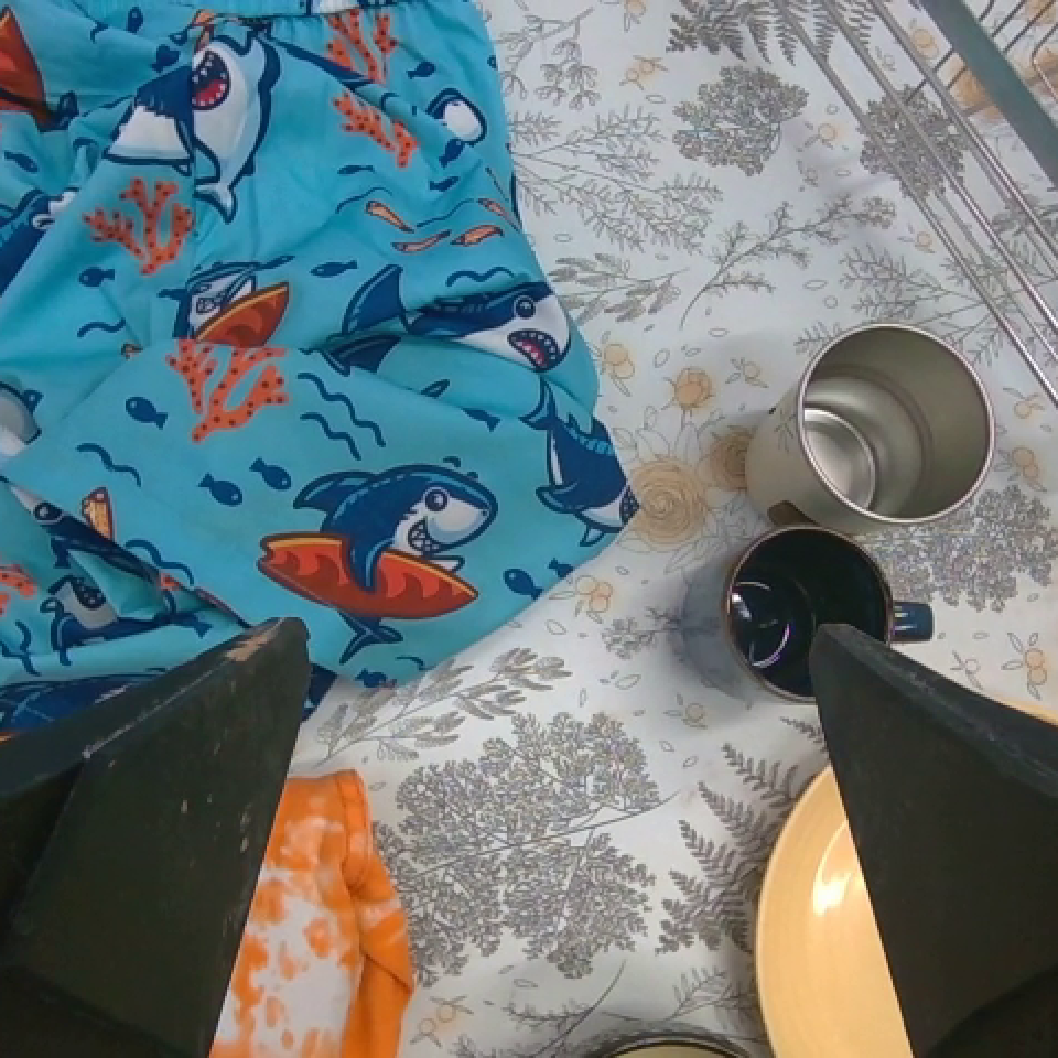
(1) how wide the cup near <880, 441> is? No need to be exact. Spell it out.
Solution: Nine centimetres
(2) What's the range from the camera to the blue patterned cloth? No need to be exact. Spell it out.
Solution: Thirty centimetres
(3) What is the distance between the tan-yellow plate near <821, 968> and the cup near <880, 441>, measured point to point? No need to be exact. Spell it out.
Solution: Twenty-three centimetres
